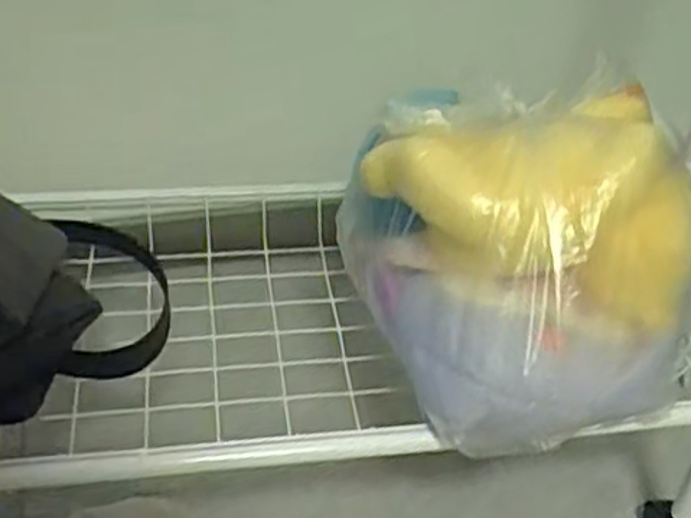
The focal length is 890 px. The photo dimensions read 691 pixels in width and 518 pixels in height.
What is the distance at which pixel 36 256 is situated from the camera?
0.59 meters

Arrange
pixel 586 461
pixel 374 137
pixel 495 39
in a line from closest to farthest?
pixel 374 137 → pixel 586 461 → pixel 495 39

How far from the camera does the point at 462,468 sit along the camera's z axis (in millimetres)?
781

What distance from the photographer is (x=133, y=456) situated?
56.6 centimetres

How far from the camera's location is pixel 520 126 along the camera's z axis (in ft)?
1.95

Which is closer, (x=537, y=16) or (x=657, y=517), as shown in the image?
(x=657, y=517)

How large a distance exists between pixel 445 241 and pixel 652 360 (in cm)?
15.4

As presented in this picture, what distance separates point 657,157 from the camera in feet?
1.88

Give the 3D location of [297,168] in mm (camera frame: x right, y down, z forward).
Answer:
(-52, -99, 968)

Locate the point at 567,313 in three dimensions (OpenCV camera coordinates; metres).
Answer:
(0.139, 0.034, 0.549)

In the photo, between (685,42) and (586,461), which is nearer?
(586,461)

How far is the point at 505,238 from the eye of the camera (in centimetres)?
53.9

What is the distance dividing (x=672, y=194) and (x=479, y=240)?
0.14 metres

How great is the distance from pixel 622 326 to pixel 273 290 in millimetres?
324

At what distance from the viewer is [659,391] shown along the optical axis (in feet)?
1.90

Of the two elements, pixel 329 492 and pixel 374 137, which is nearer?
pixel 374 137

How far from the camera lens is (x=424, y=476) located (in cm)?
77.3

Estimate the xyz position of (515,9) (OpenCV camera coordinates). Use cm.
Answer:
(17.0, -25.0, 88.0)

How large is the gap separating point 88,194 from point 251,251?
5.94 inches

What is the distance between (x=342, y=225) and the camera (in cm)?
69.4

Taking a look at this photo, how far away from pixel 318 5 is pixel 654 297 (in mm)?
338

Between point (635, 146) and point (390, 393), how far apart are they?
10.45 inches

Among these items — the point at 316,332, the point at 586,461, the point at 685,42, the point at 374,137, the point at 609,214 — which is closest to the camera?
the point at 609,214
